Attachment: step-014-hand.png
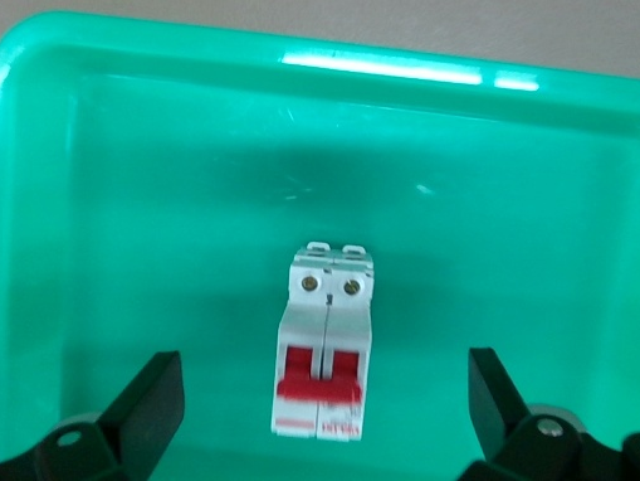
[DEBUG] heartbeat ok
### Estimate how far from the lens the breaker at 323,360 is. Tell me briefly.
7.3 inches.

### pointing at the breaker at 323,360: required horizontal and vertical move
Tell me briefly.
It needs 0.1 inches to the left and 0.4 inches down.

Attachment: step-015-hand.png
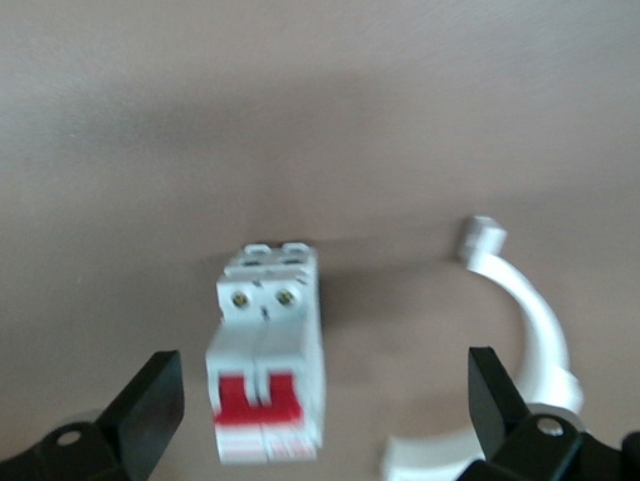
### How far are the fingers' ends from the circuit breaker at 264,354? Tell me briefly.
roughly 0.9 inches

